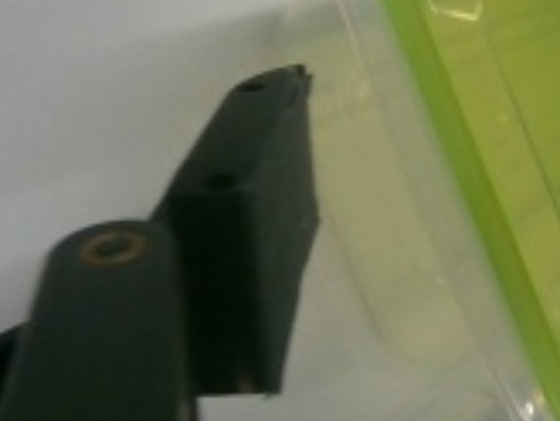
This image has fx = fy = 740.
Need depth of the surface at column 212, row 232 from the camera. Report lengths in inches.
3.1 in.
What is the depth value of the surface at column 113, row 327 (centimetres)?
6.8 cm.
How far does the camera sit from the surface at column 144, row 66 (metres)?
0.135 m.
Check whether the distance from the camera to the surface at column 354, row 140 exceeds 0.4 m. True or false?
False.
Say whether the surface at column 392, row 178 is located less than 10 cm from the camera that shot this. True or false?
False.
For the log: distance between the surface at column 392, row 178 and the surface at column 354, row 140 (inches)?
0.5 in.
